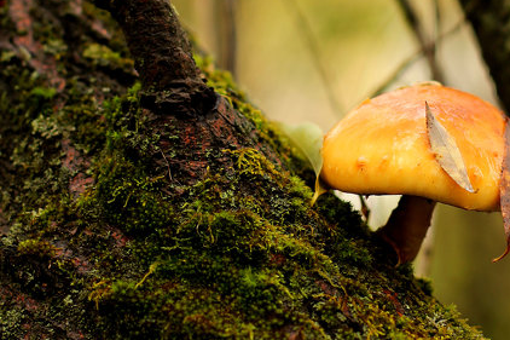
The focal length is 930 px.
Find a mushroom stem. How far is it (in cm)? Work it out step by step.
Pixel: (407, 226)
Edges: (398, 265), (419, 196)
Span in the image = sqrt((419 - 398)^2 + (265 - 196)^2) = 72 px
Physical span ≈ 2.1 cm
Distance = focal length * physical span / span in the image = 930 * 2.1 / 72 = 27.1 cm
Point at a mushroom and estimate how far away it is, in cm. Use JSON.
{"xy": [436, 160], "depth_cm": 23.9}
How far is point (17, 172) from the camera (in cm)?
26.8
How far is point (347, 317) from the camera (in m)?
0.226
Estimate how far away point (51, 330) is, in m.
0.233
